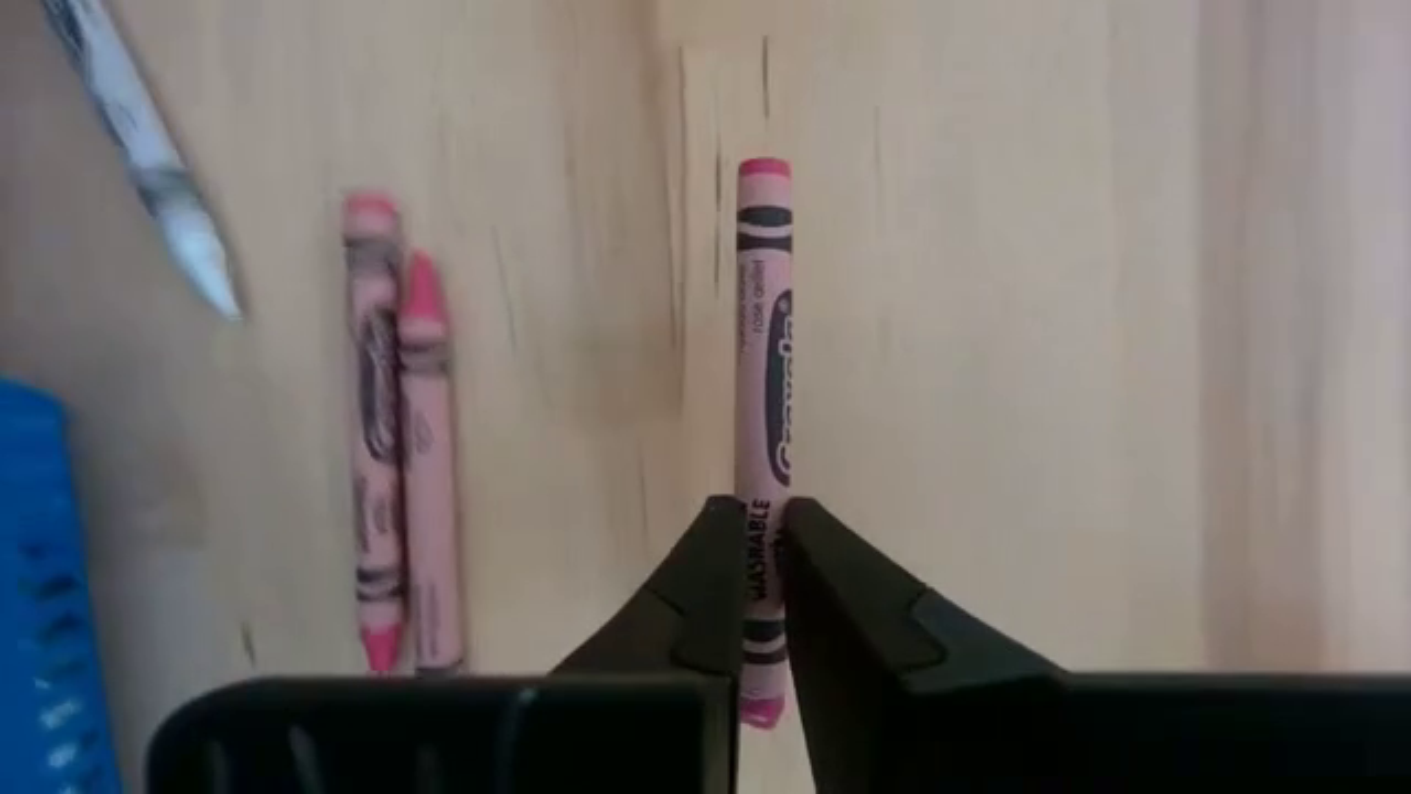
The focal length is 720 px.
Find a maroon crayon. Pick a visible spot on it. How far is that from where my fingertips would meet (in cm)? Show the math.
Where the fingertips would meet: at (768, 524), depth ~ 10.9 cm
Maroon crayon: at (763, 398), depth ~ 9.8 cm
Ahead = object depth - fingertip depth = 9.8 - 10.9 = -1.1 cm
Right of the fingertips ~ -0.2 cm
Down from the fingertips ~ -1.9 cm
Distance = sqrt(ahead**2 + right**2 + down**2) = sqrt((-1.1)**2 + (-0.2)**2 + (-1.9)**2) = 2.2 cm
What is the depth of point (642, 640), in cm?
6.3
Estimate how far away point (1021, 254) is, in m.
0.144
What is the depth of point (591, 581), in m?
0.139
